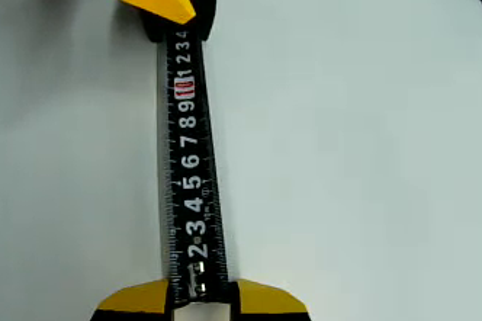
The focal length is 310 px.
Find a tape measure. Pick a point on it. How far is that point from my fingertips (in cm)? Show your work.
Where the fingertips would meet: pixel (211, 268), depth ≈ 12.5 cm
Tape measure: pixel (196, 263), depth ≈ 11.1 cm
Ahead = object depth - fingertip depth = 11.1 - 12.5 = -1.4 cm
Right of the fingertips ≈ -0.6 cm
Down from the fingertips ≈ -0.9 cm
Total distance = sqrt(ahead^2 + right^2 + down^2) = sqrt((-1.4)^2 + (-0.6)^2 + (-0.9)^2) = 1.8 cm
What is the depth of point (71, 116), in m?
0.169
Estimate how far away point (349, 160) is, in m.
0.157
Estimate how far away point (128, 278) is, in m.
0.131
